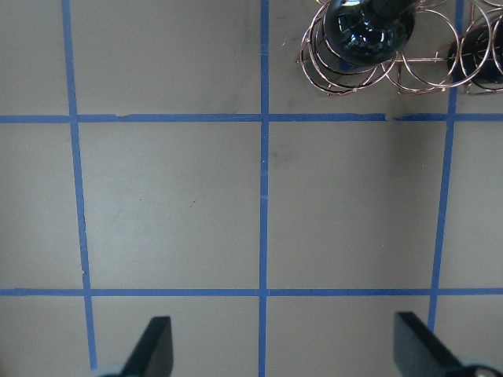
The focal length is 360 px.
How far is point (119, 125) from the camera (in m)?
0.465
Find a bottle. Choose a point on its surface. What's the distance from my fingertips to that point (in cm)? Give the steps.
Where the fingertips would meet: at (280, 322), depth ≈ 16.0 cm
Bottle: at (365, 31), depth ≈ 27.6 cm
Ahead = object depth − fingertip depth = 27.6 − 16.0 = 11.6 cm
Right of the fingertips ≈ 7.3 cm
Down from the fingertips ≈ -17.8 cm
Straight-line distance = √(ahead² + right² + down²) = √(11.6² + 7.3² + (-17.8)²) = 22.5 cm
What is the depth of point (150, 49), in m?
0.449
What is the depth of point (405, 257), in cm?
49.7
